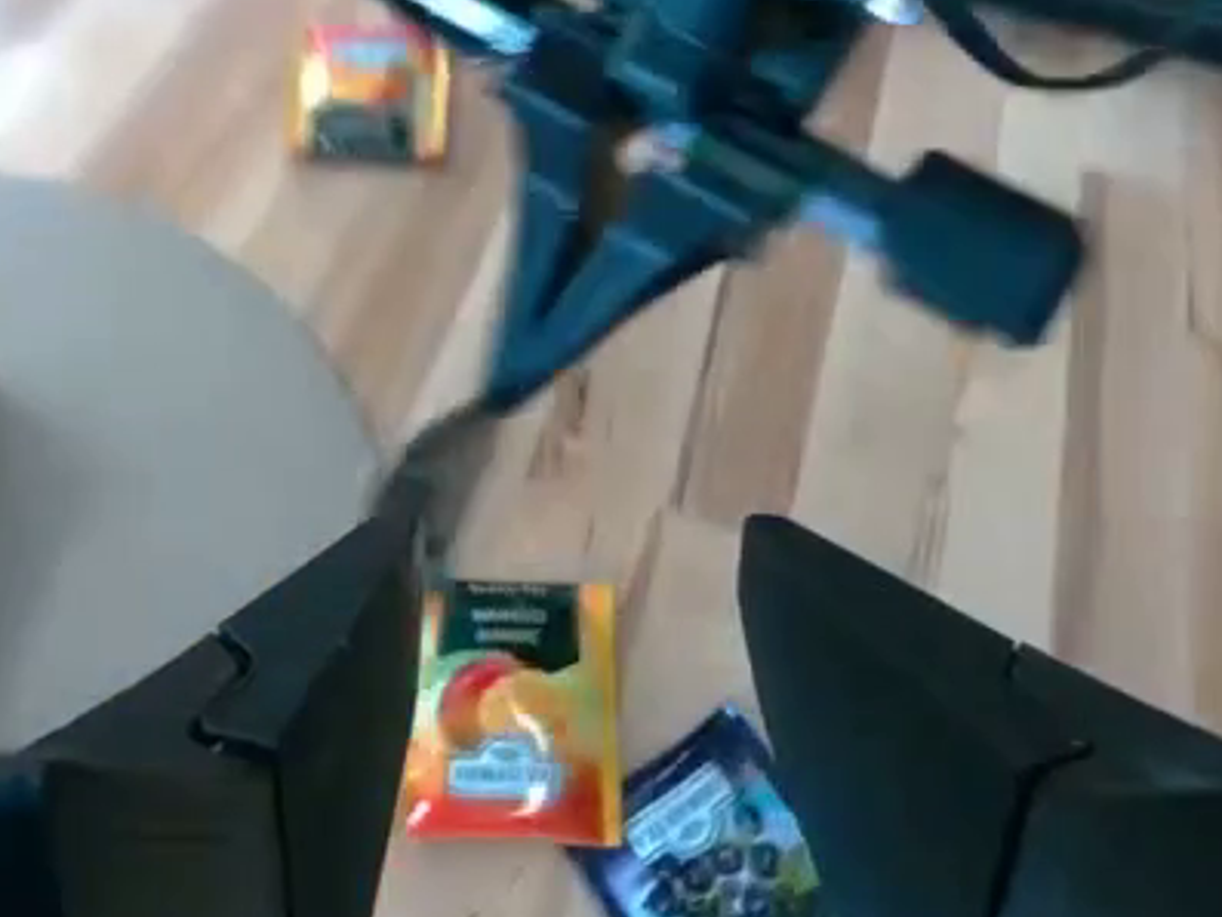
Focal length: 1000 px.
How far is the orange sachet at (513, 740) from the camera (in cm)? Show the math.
True span ≈ 7.4 cm
Endpoints: (510, 836), (520, 583)
Apparent span = √((520 − 510)² + (836 − 583)²) = 253 px
Depth = focal length × true span ÷ apparent span = 1000 × 7.4 ÷ 253 = 29.2 cm
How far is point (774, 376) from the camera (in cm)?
36.4
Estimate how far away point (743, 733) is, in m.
0.30
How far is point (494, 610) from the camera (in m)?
0.31
